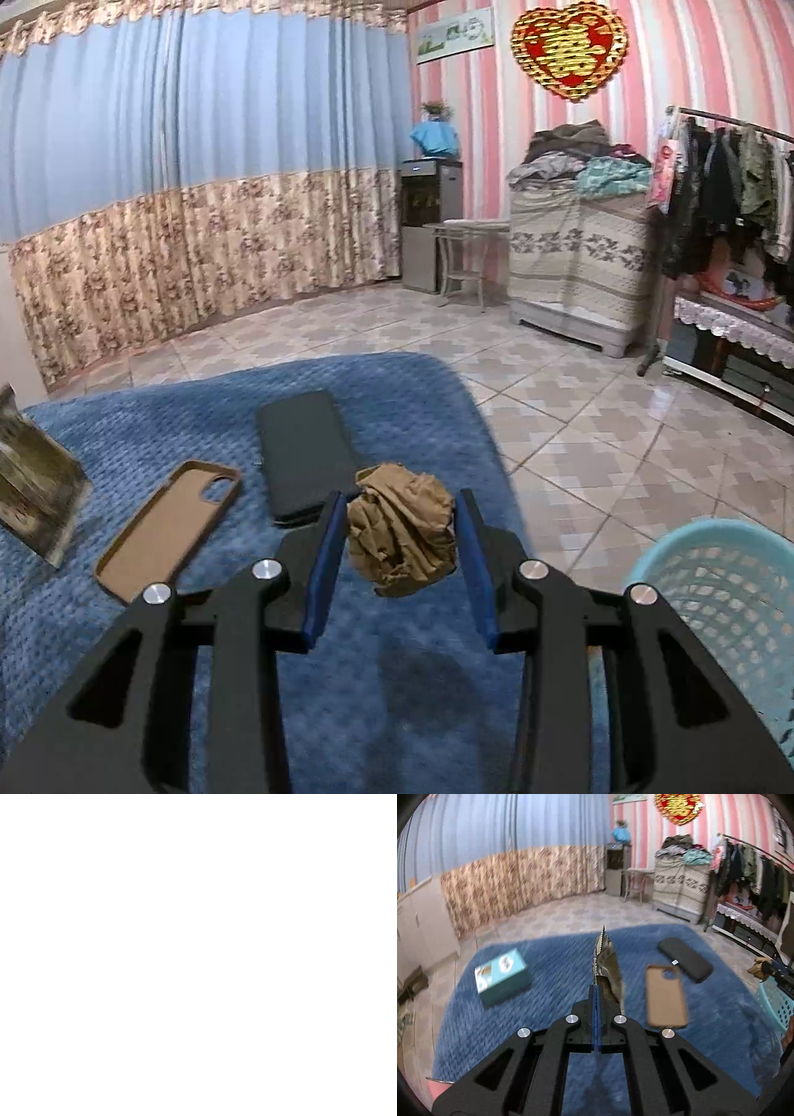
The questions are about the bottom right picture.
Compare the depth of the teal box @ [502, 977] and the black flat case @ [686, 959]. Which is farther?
the black flat case
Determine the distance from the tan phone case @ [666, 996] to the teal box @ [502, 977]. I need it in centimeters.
30.1 centimeters
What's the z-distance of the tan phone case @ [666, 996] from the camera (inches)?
10.0 inches
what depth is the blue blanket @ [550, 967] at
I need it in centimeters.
32.1 centimeters
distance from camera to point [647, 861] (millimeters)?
2250 millimeters
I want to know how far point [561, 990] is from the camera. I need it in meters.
0.276 meters
